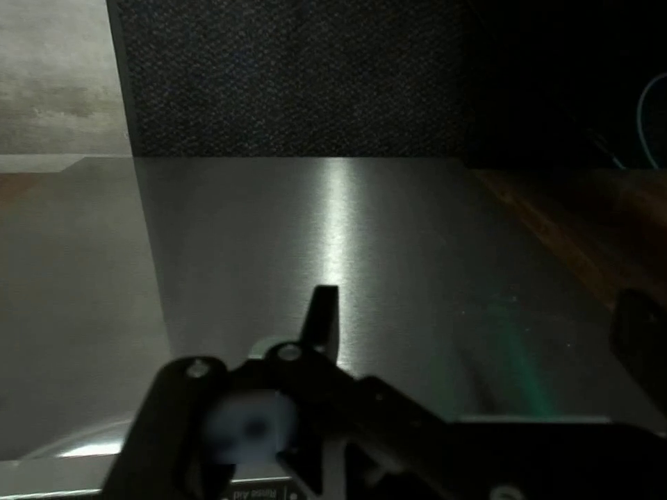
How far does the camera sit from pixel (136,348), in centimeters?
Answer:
35.0 centimeters
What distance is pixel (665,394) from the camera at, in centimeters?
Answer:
12.4 centimeters
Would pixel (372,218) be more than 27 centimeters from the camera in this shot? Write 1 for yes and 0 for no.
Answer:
1
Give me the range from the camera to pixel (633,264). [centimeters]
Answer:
48.9 centimeters
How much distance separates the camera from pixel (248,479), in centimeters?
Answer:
22.3 centimeters
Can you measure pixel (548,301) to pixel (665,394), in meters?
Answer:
0.289 meters
